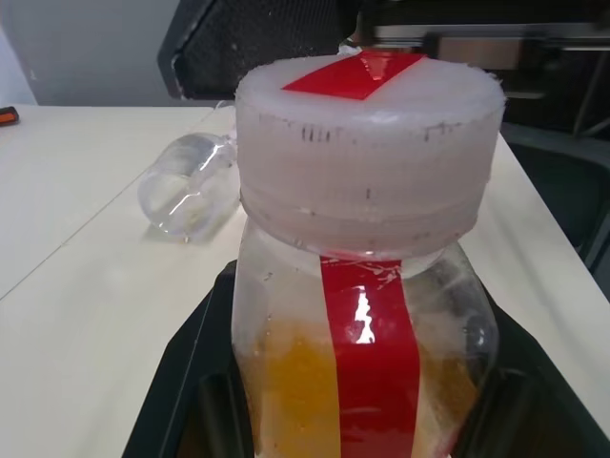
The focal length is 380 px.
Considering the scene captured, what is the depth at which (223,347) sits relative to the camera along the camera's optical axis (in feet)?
0.20

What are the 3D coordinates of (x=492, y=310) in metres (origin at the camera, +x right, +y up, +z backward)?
(0.033, -0.015, -0.069)

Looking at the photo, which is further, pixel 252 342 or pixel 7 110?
pixel 7 110

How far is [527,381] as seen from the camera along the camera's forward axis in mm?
61

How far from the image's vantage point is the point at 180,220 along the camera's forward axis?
0.31 m

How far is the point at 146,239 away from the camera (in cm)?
30.1

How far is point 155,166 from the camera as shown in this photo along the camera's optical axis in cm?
31.8

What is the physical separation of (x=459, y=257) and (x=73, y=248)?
311 mm

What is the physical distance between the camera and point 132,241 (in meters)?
0.30

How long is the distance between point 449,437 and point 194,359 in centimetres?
4.5

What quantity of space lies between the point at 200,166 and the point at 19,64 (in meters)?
0.66

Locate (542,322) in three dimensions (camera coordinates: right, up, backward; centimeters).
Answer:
(13.4, -5.4, -21.7)

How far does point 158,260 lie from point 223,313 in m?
0.23

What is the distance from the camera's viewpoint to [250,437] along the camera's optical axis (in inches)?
2.59

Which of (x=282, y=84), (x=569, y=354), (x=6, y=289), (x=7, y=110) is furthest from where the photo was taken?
(x=7, y=110)

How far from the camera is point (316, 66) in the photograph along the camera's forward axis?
0.07m

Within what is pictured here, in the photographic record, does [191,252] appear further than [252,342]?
Yes

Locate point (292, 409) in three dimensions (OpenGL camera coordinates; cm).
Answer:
(-0.3, -2.9, -6.1)

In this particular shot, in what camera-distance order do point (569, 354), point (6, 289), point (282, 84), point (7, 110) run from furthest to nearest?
point (7, 110)
point (6, 289)
point (569, 354)
point (282, 84)

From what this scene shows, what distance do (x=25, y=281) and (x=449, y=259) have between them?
0.991 feet

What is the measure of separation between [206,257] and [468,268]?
0.23 m

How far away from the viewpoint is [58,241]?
11.92 inches

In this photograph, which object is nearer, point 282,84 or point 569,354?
point 282,84
